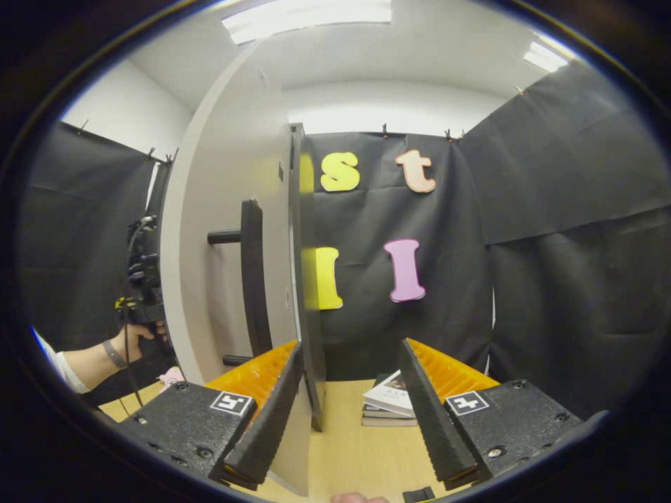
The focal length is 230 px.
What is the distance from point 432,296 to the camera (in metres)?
0.888

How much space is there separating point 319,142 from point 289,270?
955 millimetres

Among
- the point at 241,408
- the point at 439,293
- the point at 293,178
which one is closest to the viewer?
the point at 241,408

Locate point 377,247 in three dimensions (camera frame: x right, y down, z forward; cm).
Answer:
(18.0, -1.9, 95.0)

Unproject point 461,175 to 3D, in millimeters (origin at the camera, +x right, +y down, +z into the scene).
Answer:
(662, -466, 984)

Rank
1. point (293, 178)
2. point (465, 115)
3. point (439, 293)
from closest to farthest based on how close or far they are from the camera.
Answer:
point (293, 178), point (439, 293), point (465, 115)

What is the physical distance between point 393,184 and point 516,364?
1.140m

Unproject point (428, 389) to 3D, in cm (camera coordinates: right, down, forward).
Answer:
(4.2, 7.3, 7.8)

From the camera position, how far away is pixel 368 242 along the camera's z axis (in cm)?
95.9

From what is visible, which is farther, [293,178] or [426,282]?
[426,282]

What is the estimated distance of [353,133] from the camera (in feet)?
3.583

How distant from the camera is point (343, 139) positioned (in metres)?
1.078

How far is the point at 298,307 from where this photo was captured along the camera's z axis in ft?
1.398

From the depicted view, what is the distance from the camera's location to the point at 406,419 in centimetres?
41.6

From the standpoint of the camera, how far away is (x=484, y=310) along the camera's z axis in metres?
0.838

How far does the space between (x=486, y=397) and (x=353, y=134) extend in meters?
1.317

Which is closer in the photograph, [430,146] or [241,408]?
[241,408]

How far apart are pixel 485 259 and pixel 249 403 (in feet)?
3.616

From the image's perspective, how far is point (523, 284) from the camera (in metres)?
0.661

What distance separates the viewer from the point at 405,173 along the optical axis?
102.5 centimetres

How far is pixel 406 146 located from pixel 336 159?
0.411m

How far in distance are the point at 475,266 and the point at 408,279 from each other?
345 millimetres
